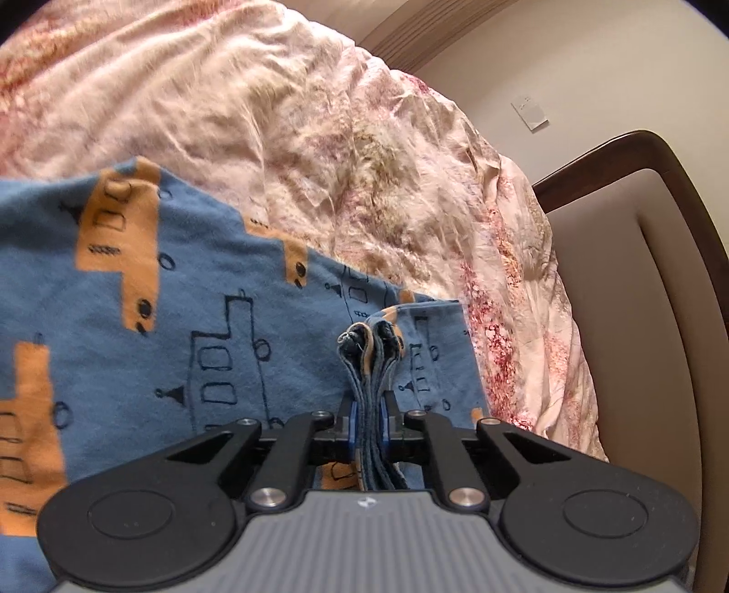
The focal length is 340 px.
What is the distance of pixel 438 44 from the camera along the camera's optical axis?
3.886 ft

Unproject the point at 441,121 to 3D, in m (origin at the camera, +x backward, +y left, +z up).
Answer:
(-0.460, -0.109, 0.311)

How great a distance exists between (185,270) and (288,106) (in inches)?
7.34

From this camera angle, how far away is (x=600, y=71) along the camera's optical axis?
793 millimetres

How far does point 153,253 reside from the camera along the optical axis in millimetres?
130

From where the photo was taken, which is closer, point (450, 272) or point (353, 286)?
point (353, 286)

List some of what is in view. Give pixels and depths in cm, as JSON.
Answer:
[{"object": "pants", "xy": [137, 320], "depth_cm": 11.4}, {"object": "bedspread", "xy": [272, 114], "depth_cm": 23.2}]

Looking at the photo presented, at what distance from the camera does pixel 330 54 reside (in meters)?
0.310

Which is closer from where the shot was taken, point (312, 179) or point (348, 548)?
point (348, 548)

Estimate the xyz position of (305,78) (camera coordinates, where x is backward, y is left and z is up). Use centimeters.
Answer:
(-26.8, 6.6, 23.7)

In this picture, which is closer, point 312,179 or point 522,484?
point 522,484

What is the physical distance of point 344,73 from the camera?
31.9cm

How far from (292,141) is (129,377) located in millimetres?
212

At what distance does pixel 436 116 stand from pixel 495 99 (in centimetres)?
96.5

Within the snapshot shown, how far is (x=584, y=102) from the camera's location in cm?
86.7

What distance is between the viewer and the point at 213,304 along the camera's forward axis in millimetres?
145

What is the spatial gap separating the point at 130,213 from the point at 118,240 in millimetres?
16

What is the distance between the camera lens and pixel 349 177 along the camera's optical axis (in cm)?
27.7
